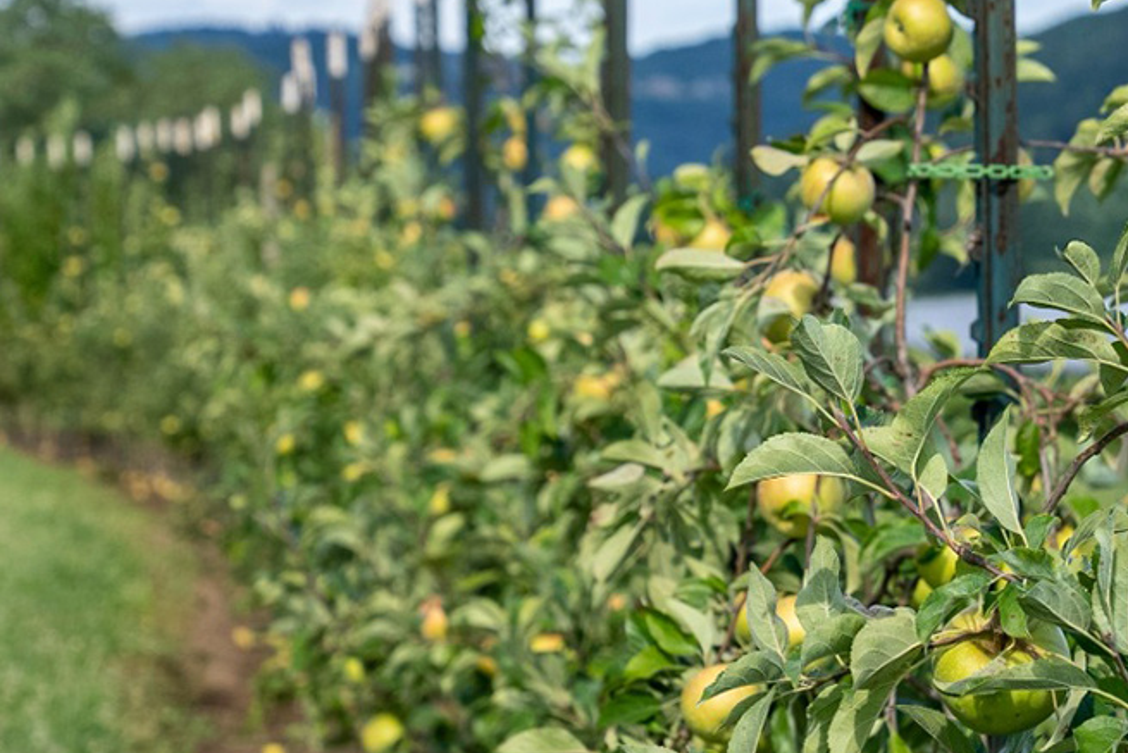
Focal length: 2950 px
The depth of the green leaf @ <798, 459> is 1.81 metres.
